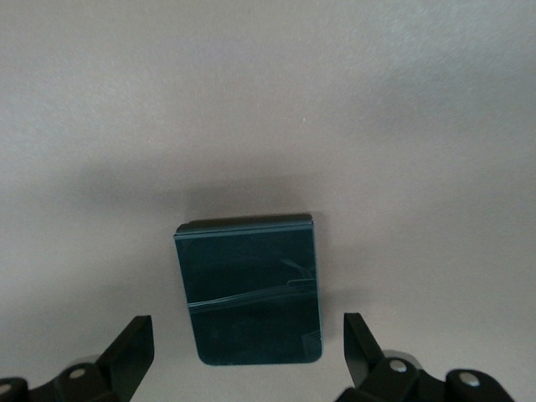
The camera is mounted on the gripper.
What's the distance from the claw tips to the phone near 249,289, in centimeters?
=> 1.6 centimeters
